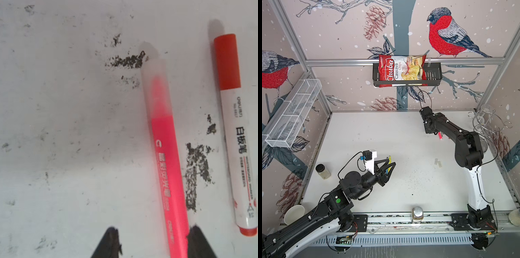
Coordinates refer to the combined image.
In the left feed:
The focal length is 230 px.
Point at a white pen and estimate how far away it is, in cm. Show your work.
Pixel: (239, 137)
Edge pixels: (224, 34), (250, 236)
Apparent span = sqrt((250 - 224)^2 + (236 - 34)^2) = 204 px
True span ≈ 14.9 cm
Distance = focal length * true span / apparent span = 230 * 14.9 / 204 = 16.8 cm
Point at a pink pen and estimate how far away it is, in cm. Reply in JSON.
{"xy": [165, 161], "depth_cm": 15.3}
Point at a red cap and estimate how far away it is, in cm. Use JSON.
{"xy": [227, 62], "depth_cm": 17.1}
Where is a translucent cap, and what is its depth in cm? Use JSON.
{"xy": [155, 72], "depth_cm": 16.1}
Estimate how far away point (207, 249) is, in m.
0.079
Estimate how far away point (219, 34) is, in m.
0.186
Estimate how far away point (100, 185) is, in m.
0.144
